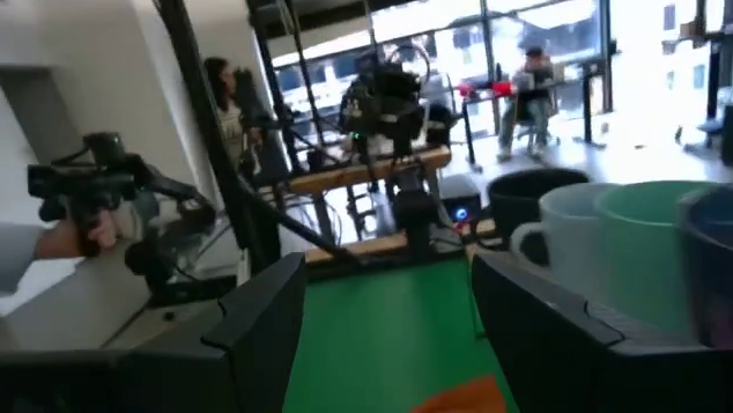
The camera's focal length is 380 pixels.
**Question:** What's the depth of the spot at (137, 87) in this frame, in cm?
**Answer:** 390.2 cm

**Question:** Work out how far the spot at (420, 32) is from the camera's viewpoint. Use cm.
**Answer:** 434.3 cm

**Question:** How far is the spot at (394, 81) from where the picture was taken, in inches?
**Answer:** 24.7 in

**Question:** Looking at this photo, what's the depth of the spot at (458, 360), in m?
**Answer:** 0.510 m

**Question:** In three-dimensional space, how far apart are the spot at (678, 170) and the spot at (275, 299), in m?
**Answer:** 3.690 m

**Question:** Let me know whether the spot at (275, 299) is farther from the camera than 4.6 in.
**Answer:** No

